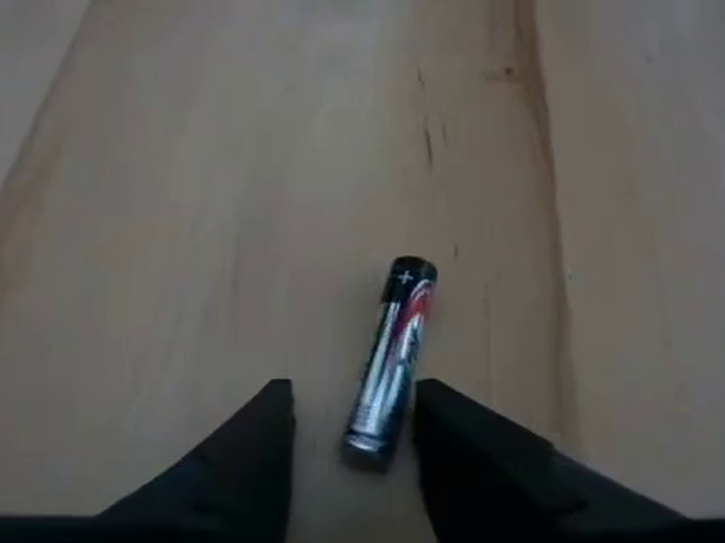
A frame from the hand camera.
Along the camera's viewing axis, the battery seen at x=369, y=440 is 9.1 cm out.
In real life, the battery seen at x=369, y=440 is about 4.0 cm long.
